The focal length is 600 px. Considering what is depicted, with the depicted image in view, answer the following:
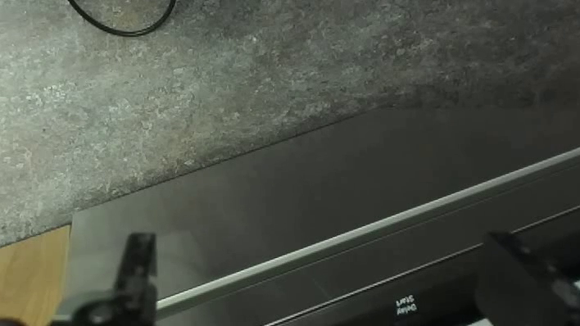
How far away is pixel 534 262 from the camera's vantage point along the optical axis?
145 mm

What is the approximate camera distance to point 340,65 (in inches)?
49.19

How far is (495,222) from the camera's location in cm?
45.4

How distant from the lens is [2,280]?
2.538 ft

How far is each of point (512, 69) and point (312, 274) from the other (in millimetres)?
1076

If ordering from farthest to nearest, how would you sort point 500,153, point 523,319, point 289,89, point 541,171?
point 289,89, point 500,153, point 541,171, point 523,319

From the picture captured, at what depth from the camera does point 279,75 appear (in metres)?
1.212

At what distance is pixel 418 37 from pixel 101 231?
0.798 metres

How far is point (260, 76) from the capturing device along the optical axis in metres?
1.200

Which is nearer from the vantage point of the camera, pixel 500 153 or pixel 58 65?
pixel 500 153

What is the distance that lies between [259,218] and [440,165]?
195 mm

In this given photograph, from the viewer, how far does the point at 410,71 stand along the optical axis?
1298mm

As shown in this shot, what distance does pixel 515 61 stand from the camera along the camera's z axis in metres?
1.374

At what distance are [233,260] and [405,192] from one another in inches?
7.23

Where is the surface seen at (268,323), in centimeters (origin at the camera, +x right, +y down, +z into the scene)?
(-1.4, 10.1, 37.8)

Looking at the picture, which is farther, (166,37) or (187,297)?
(166,37)

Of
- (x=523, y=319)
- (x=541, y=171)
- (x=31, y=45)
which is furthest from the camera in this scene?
(x=31, y=45)

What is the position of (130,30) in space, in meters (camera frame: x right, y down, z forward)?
(-0.300, -0.250, 1.108)

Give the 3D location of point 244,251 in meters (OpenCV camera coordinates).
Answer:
(-0.042, 0.080, 0.543)

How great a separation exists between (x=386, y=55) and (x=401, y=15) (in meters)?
0.085

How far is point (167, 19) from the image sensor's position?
1.124m

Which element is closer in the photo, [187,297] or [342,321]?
[342,321]

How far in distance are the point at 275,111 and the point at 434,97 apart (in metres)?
0.347
